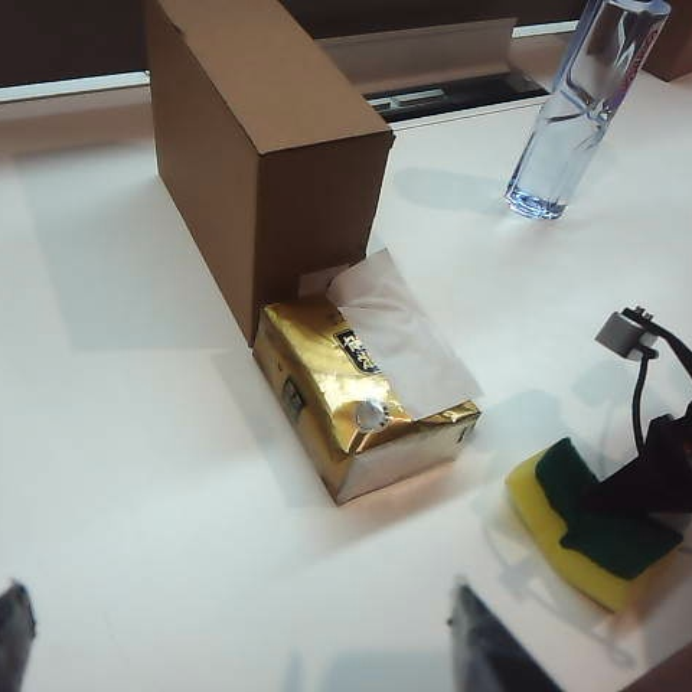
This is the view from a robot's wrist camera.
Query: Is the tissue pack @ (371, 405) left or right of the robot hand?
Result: Going by the photo, right.
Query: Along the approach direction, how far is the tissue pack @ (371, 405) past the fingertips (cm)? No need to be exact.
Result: 27 centimetres.
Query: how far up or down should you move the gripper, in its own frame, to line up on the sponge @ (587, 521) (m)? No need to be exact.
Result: The gripper's vertical error to the sponge @ (587, 521), expressed in its own frame, is 0.22 metres down.
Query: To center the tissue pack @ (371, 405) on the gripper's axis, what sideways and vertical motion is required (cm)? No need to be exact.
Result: Aligning the claw with the tissue pack @ (371, 405) in the tool frame takes 5 centimetres to the right and 15 centimetres down.
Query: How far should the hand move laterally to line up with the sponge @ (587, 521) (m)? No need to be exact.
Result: Roughly 0.19 metres to the right for the sponge @ (587, 521).
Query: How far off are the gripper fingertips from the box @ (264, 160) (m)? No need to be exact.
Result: roughly 0.32 metres
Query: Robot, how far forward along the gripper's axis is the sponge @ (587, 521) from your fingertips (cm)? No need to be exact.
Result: About 25 centimetres, forward only.
